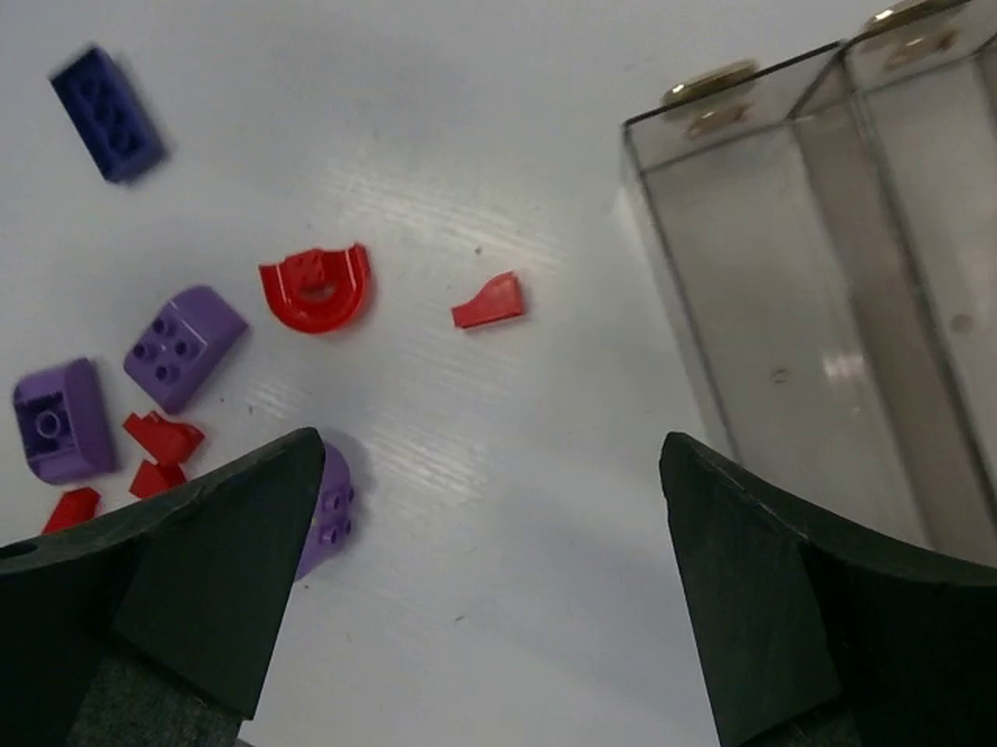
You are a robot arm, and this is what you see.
Prompt: A stop to keep the purple four-stud block at [192, 333] from being dragged toward the gripper should go on which side of the purple four-stud block at [192, 333], left or right, in the camera's view?
Response: right

Prompt: If the red half-round lego at [317, 288] were pushed directly toward the centre of the photo, which way would it move in the image, right or left?
Response: right

